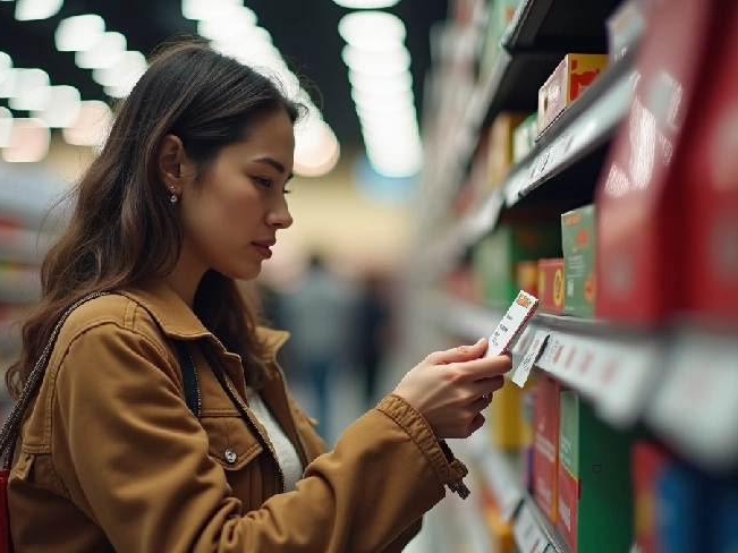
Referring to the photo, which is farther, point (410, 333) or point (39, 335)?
point (410, 333)

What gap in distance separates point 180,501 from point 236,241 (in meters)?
0.51

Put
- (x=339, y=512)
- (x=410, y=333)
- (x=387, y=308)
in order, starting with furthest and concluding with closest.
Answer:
(x=410, y=333) → (x=387, y=308) → (x=339, y=512)

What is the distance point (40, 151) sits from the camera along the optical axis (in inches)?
423

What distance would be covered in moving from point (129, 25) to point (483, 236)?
4.81 metres

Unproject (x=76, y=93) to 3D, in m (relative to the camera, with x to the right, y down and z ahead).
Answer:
(-3.24, -2.03, 8.22)

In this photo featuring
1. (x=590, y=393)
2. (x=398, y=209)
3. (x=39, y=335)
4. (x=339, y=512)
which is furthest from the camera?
(x=398, y=209)

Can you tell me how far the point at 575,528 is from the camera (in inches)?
46.2

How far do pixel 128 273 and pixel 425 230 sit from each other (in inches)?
303

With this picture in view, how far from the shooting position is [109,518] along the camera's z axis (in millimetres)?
1060

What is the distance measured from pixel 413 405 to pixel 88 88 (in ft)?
26.3

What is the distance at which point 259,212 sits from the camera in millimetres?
1398

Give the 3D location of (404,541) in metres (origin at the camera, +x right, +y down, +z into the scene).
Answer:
(0.07, 0.55, 1.53)

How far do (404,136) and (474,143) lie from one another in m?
7.88

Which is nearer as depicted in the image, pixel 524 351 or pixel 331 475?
pixel 331 475

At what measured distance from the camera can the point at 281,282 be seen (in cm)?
1397

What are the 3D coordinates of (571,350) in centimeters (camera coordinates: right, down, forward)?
(27, 10, 100)

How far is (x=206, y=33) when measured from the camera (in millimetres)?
5925

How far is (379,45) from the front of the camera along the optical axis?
20.4ft

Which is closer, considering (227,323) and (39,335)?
(39,335)

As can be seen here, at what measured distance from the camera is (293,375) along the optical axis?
880cm

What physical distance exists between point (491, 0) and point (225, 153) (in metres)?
1.17

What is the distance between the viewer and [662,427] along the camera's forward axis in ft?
1.93
